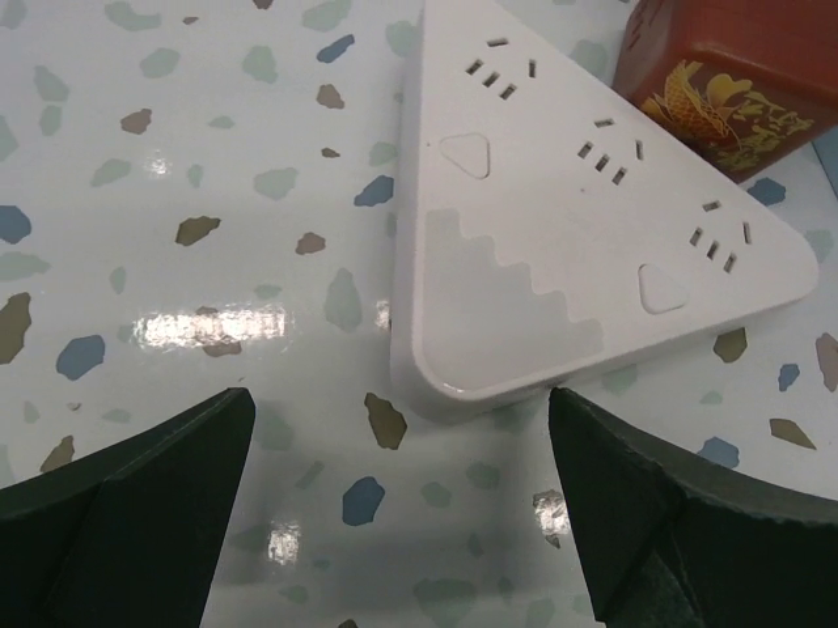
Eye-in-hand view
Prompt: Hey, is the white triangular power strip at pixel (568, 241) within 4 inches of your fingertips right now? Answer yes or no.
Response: Yes.

